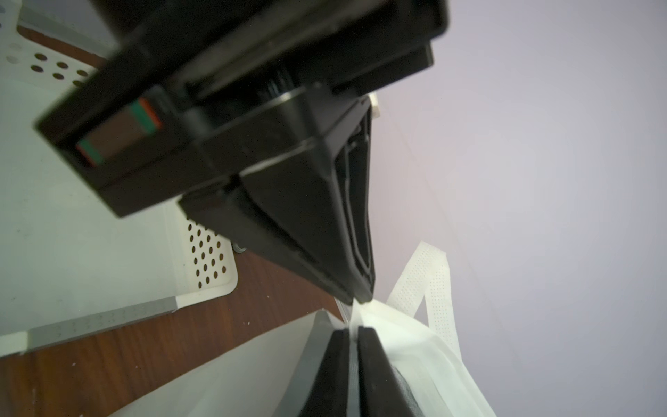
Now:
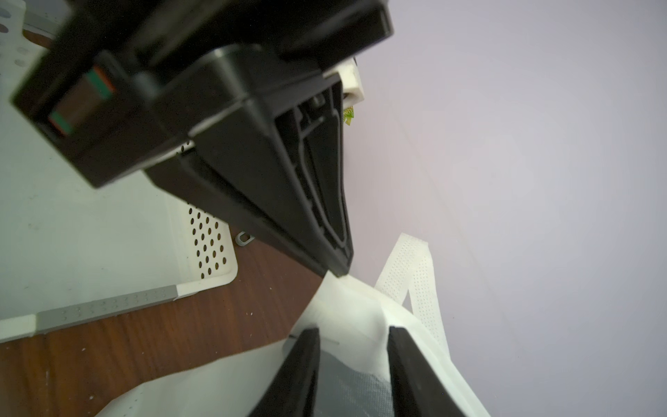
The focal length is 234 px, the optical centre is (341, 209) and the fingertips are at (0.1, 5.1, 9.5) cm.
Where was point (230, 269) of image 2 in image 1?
[230, 278]
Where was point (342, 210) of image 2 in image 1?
[367, 234]
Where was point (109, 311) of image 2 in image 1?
[106, 326]
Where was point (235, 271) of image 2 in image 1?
[235, 281]
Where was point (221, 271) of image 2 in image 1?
[220, 281]
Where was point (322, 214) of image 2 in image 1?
[355, 243]
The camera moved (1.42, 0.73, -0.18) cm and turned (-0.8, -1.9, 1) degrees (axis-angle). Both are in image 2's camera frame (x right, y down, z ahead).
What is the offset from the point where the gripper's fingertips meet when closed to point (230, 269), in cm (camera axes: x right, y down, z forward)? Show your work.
Match in image 1: (230, 278)
Lens distortion: small
Corrected for the turn = (230, 278) rotated by (0.8, 1.9, -1) degrees = (241, 275)
Parallax in x = 241 - 230 = 11 px
Pixels from centre = 241 - 341 = -100 px
Depth = (focal length * move right - pixels from centre * move ahead) / parallax = (234 * 1.42 - (-100) * (-0.18)) / 11 = (332.28 - 18) / 11 = 314.28 / 11 = 28.6 cm
Right of the camera ≈ -13.7 cm
Down from the camera ≈ 6.8 cm
From the fingertips = (right, down, depth) - fingertips = (-13.7, 6.8, 28.6) - (0.1, 5.1, 9.5) = (-13.8, 1.7, 19.1) cm
Between the fingers? no
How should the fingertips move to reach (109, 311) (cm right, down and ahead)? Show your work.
Match in image 1: (106, 326)
Lens distortion: small
Corrected for the turn = (106, 326) rotated by (0.8, 1.9, -1) degrees = (125, 322)
Parallax in x = 125 - 109 = 16 px
Pixels from centre = 125 - 341 = -216 px
Depth = (focal length * move right - pixels from centre * move ahead) / parallax = (234 * 1.42 - (-216) * (-0.18)) / 16 = (332.28 - 38.88) / 16 = 293.4 / 16 = 18.3 cm
Right of the camera ≈ -18.3 cm
Down from the camera ≈ 7.5 cm
From the fingertips = (right, down, depth) - fingertips = (-18.3, 7.5, 18.3) - (0.1, 5.1, 9.5) = (-18.4, 2.4, 8.8) cm
Between the fingers? no
